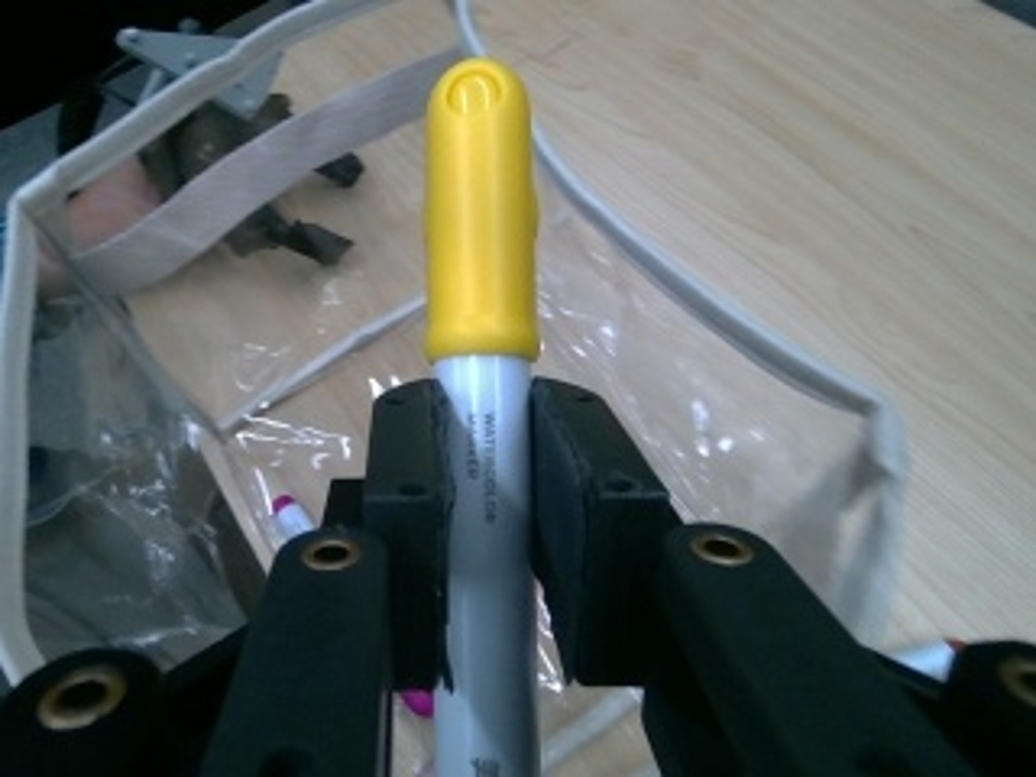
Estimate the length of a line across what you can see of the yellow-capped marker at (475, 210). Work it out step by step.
Physical size ≈ 2.0 cm
Endpoints: (425, 210), (539, 210)
Size in pixels = 539 − 425 = 114 px
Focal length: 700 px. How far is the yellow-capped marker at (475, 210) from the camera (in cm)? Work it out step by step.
Depth = focal length × physical size / size in pixels = 700 × 2.0 / 114 = 12.3 cm
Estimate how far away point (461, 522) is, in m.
0.100
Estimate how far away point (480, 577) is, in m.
0.096
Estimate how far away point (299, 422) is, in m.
0.407
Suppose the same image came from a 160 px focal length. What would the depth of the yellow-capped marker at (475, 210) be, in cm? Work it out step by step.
Depth = focal length × physical size / size in pixels = 160 × 2.0 / 114 = 2.8 cm
